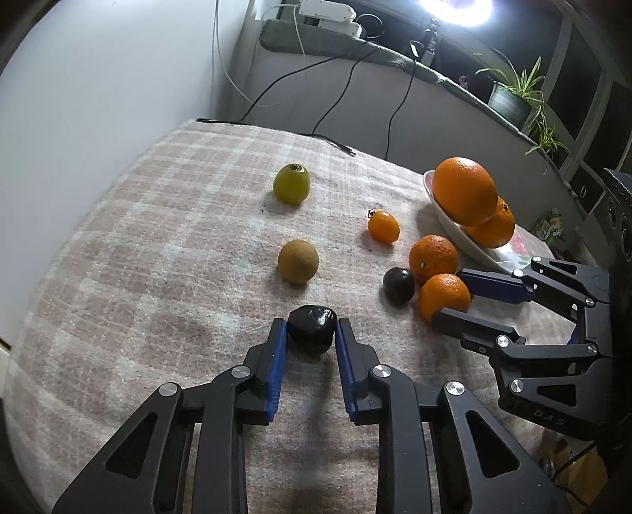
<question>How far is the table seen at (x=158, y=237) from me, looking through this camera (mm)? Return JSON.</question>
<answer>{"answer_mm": 143}</answer>
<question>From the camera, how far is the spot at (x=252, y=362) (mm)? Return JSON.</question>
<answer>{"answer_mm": 88}</answer>
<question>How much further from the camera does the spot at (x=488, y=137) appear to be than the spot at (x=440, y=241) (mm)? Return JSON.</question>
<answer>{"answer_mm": 328}</answer>
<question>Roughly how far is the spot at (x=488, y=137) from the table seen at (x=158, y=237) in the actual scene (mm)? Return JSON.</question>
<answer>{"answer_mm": 788}</answer>
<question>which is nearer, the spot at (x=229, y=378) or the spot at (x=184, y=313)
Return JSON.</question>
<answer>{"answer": "spot at (x=229, y=378)"}</answer>
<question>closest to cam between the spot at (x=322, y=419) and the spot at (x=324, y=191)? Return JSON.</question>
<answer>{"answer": "spot at (x=322, y=419)"}</answer>
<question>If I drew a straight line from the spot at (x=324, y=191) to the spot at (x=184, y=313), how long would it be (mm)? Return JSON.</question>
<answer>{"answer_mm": 172}</answer>
